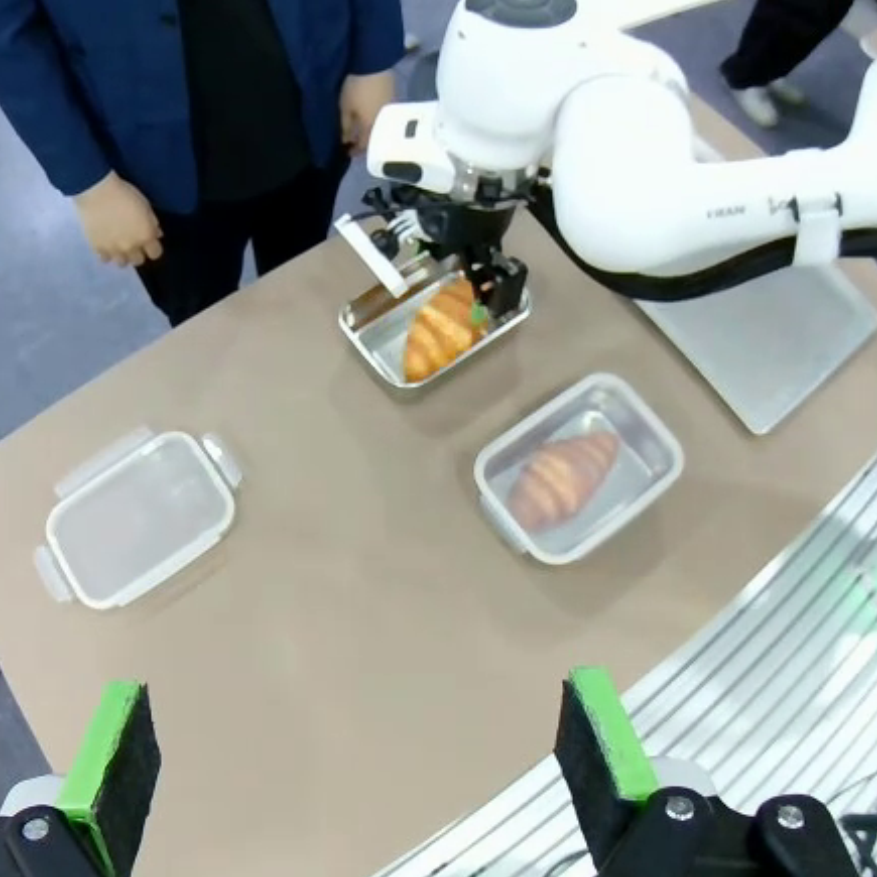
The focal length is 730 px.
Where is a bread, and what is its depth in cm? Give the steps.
Pixel: (438, 331)
Endpoints: (417, 310), (462, 356)
Size in pixels = √((462 - 417)² + (356 - 310)²) = 64 px
Actual size ≈ 6.5 cm
Depth = focal length · actual size / size in pixels = 730 · 6.5 / 64 = 74.1 cm
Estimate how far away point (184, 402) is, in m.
0.771
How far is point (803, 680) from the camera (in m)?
0.769
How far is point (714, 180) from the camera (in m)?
0.379
